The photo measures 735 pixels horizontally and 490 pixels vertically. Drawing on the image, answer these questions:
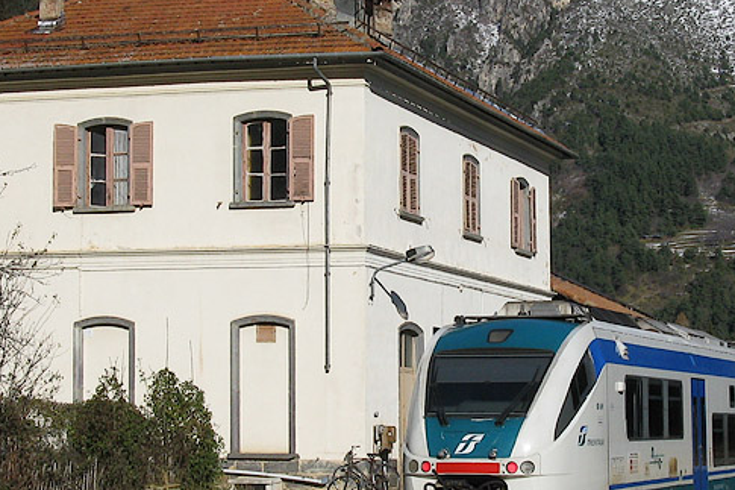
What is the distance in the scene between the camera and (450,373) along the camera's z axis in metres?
17.3

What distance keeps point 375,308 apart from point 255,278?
6.93 ft

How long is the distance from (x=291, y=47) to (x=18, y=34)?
6165 millimetres

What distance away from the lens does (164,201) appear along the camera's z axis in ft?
88.1

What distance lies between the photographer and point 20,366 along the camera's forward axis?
87.4 ft

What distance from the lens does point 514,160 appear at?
33.8 meters

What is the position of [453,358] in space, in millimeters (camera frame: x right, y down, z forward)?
(993, 1299, 17499)

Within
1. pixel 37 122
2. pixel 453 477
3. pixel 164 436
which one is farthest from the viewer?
pixel 37 122

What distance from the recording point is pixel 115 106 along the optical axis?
27254 millimetres

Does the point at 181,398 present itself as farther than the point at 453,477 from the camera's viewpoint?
Yes

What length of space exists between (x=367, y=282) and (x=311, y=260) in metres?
1.05

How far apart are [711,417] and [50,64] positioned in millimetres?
13375

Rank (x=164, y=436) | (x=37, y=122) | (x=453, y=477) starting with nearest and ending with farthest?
(x=453, y=477)
(x=164, y=436)
(x=37, y=122)

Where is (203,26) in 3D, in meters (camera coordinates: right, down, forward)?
(-2.94, -3.94, 27.60)

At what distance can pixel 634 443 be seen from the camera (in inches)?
720

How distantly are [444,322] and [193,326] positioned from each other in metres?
5.12

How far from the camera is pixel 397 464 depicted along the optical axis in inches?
996

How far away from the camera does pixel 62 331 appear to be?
27135mm

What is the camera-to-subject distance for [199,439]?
76.8ft

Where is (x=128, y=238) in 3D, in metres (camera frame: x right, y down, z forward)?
(-4.16, -0.12, 27.00)

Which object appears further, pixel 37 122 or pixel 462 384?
pixel 37 122

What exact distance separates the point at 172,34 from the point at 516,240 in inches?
388

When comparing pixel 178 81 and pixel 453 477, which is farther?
pixel 178 81
